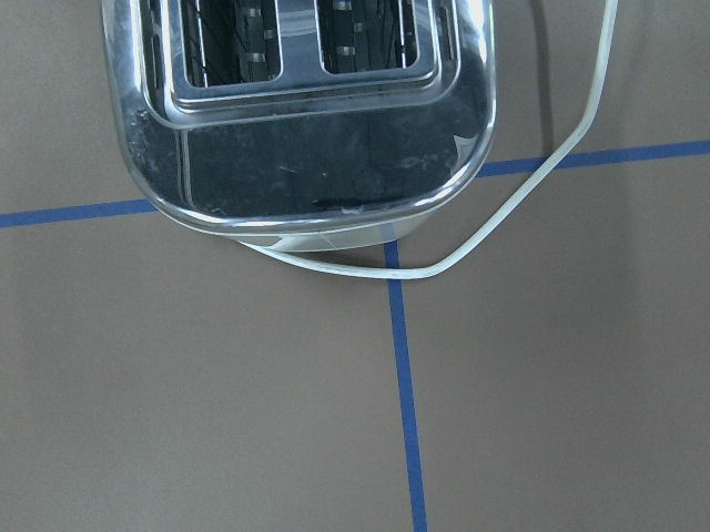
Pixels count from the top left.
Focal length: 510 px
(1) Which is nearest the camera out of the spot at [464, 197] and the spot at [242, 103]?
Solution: the spot at [242, 103]
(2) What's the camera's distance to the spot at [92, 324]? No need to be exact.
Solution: about 382 millimetres
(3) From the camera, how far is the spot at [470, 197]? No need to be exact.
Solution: about 377 millimetres
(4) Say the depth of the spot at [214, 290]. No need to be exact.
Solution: about 380 millimetres
